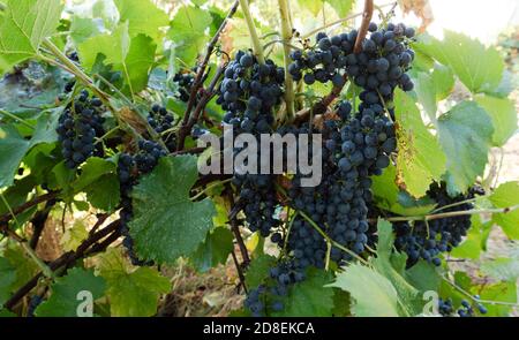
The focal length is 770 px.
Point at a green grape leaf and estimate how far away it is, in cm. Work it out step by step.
Pixel: (170, 211)
Edge pixels: (163, 262), (177, 157)
Size in pixels = sqrt((177 - 163)^2 + (262 - 157)^2) = 106 px
True size ≈ 11.8 cm
Distance = focal length * true size / size in pixels = 770 * 11.8 / 106 = 85.7 cm
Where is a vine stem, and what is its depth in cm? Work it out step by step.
Pixel: (91, 85)
Edge pixels: (43, 44), (164, 146)
Size in pixels = sqrt((164 - 43)^2 + (146 - 44)^2) = 158 px
True size ≈ 17.9 cm
Distance = focal length * true size / size in pixels = 770 * 17.9 / 158 = 87.2 cm
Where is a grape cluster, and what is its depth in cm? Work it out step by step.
Pixel: (252, 118)
Edge pixels: (247, 53), (263, 235)
Size in pixels = sqrt((263 - 247)^2 + (235 - 53)^2) = 183 px
True size ≈ 19.0 cm
Distance = focal length * true size / size in pixels = 770 * 19.0 / 183 = 79.9 cm
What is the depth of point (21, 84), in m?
1.015
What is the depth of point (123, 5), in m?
1.063
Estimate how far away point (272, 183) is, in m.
0.857
